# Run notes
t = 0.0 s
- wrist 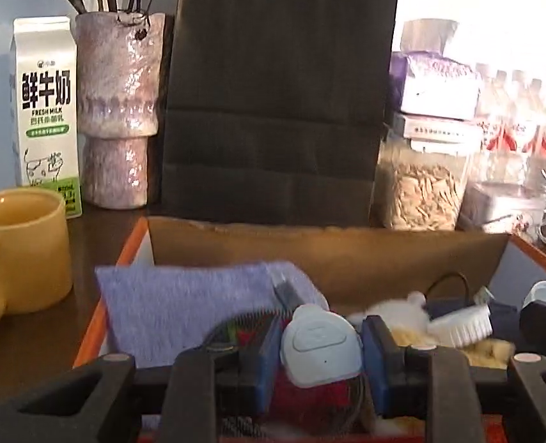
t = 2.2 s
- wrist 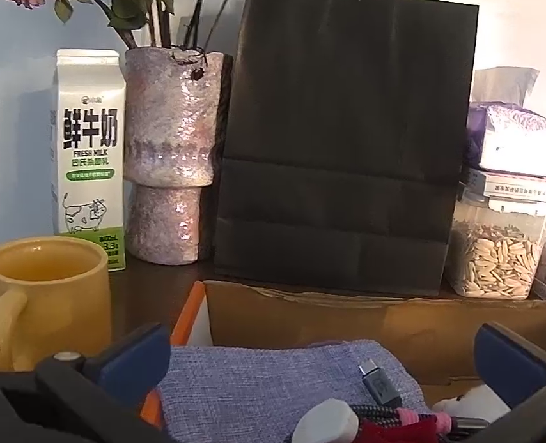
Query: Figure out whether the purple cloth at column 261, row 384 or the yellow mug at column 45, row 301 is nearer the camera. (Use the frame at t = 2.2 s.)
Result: The purple cloth
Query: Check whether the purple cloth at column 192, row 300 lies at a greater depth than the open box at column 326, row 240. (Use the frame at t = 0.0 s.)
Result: No
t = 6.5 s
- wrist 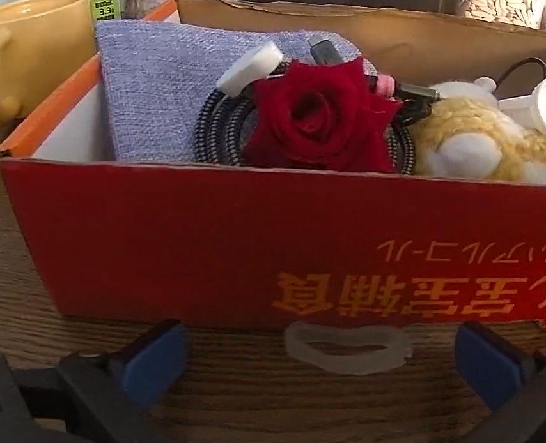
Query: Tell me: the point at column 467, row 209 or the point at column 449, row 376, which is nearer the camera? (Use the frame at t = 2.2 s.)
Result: The point at column 449, row 376
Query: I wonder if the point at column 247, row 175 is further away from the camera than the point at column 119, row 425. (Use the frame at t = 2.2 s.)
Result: Yes
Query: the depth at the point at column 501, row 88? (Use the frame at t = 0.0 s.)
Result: 599 mm
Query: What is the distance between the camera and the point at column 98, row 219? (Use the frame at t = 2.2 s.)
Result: 475 mm
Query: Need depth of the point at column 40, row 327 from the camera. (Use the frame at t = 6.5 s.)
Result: 169 mm
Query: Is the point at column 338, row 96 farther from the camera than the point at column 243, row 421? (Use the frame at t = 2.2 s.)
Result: Yes
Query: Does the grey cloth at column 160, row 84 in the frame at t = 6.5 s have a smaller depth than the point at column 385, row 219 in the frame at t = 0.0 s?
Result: Yes
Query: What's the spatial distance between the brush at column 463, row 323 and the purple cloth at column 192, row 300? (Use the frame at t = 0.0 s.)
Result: 160 mm
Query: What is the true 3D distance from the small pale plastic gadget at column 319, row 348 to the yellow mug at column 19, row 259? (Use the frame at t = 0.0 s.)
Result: 278 mm
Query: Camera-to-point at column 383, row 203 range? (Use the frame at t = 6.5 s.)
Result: 125 mm
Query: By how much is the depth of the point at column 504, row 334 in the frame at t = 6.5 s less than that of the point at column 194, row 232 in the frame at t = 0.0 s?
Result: 212 mm
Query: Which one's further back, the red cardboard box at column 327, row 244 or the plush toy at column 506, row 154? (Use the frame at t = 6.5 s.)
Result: The plush toy
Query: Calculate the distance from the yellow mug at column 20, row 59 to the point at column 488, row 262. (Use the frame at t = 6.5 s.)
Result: 310 mm
